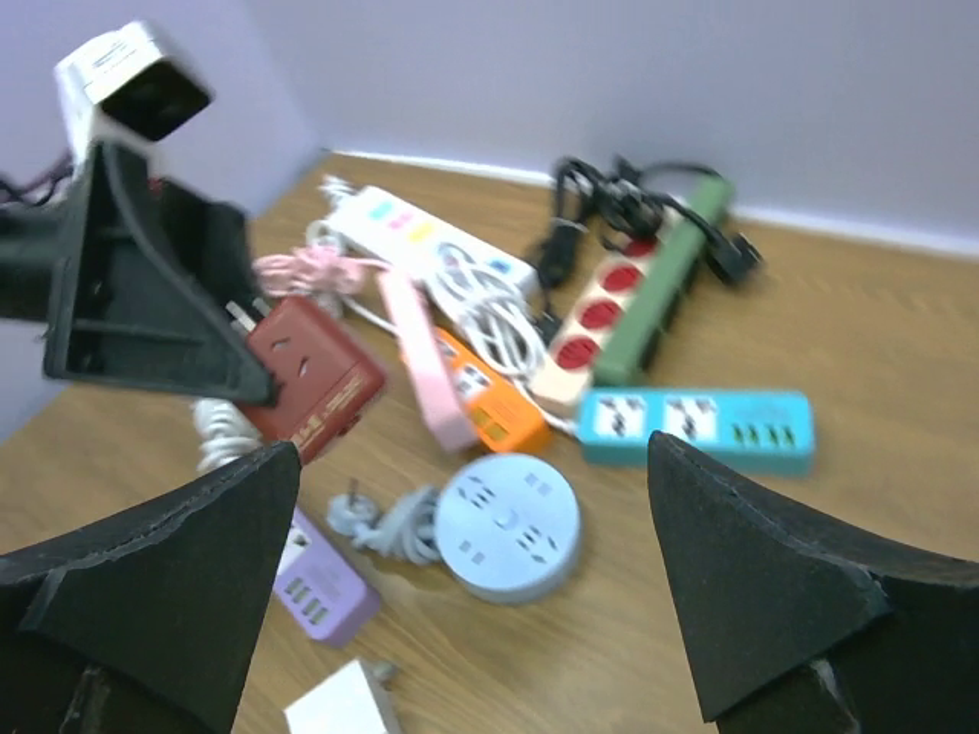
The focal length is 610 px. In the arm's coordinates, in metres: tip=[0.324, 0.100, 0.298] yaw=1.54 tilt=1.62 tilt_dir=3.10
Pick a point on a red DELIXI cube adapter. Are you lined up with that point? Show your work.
Red DELIXI cube adapter: at (328, 378)
Spot straight below the gripper: (614, 718)
Error right in the image ~ -0.082 m
Error up in the image ~ 0.088 m
Image right, in the arm's axes = (cos(yaw), sin(yaw)) = (cos(1.54), sin(1.54)) = (0.031, 1.000)
Image up, in the arm's axes = (-sin(yaw), cos(yaw)) = (-1.000, 0.031)
Move = error right * image right + error up * image up = -0.082 * (0.031, 1.000) + 0.088 * (-1.000, 0.031) = (-0.091, -0.079) m
Goal = tip + move = (0.324, 0.100) + (-0.091, -0.079) = (0.233, 0.021) m
Distance to move = sqrt((-0.091)**2 + (-0.079)**2) = 0.121 m
Lined up (within 0.02 m)? 0.121 >= 0.02, so no
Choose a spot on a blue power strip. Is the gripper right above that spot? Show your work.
Blue power strip: at (756, 431)
Spot straight below the gripper: (614, 718)
Error right in the image ~ 0.118 m
Error up in the image ~ 0.151 m
Image right, in the arm's axes = (cos(yaw), sin(yaw)) = (cos(1.54), sin(1.54)) = (0.031, 1.000)
Image up, in the arm's axes = (-sin(yaw), cos(yaw)) = (-1.000, 0.031)
Move = error right * image right + error up * image up = 0.118 * (0.031, 1.000) + 0.151 * (-1.000, 0.031) = (-0.147, 0.123) m
Goal = tip + move = (0.324, 0.100) + (-0.147, 0.123) = (0.177, 0.223) m
Distance to move = sqrt((-0.147)**2 + 0.123**2) = 0.192 m
Lined up (within 0.02 m)? 0.192 >= 0.02, so no
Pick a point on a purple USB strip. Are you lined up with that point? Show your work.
Purple USB strip: at (328, 597)
Spot straight below the gripper: (614, 718)
Error right in the image ~ -0.177 m
Error up in the image ~ 0.078 m
Image right, in the arm's axes = (cos(yaw), sin(yaw)) = (cos(1.54), sin(1.54)) = (0.031, 1.000)
Image up, in the arm's axes = (-sin(yaw), cos(yaw)) = (-1.000, 0.031)
Move = error right * image right + error up * image up = -0.177 * (0.031, 1.000) + 0.078 * (-1.000, 0.031) = (-0.083, -0.175) m
Goal = tip + move = (0.324, 0.100) + (-0.083, -0.175) = (0.241, -0.075) m
Distance to move = sqrt((-0.083)**2 + (-0.175)**2) = 0.194 m
Lined up (within 0.02 m)? 0.194 >= 0.02, so no
